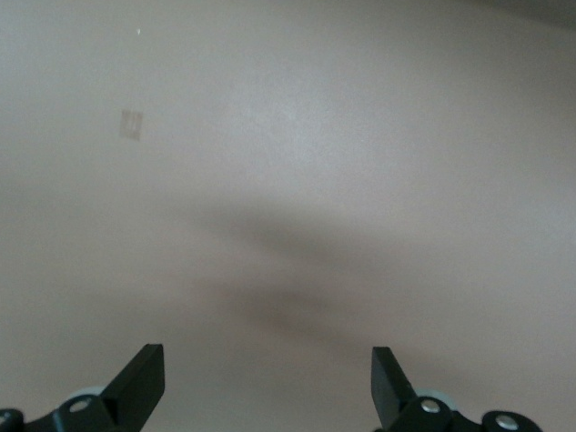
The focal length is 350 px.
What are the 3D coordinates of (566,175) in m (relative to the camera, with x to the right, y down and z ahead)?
(0.296, -0.043, 0.370)

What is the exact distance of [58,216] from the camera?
0.40 metres

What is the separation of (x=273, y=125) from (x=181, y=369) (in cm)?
30.5

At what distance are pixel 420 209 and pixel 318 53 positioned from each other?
198 millimetres

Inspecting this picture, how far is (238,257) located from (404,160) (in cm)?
21.0

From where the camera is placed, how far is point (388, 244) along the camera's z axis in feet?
1.28

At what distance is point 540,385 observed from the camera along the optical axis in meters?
0.41

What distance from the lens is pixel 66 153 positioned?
38.8cm

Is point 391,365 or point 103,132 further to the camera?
point 103,132

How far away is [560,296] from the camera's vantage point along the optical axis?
1.277 feet

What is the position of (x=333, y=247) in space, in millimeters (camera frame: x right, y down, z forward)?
(51, 36, 393)

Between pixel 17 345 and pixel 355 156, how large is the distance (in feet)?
1.50

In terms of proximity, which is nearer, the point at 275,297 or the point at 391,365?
the point at 391,365

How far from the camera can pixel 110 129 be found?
381 mm

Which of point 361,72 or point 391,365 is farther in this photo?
point 361,72

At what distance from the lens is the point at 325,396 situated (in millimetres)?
416

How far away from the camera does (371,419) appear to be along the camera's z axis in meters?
0.42

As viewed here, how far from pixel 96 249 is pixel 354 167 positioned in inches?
11.95

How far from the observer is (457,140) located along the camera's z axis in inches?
14.54

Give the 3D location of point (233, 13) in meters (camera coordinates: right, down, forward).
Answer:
(-0.056, -0.207, 0.359)

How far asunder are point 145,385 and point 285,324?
0.29 m
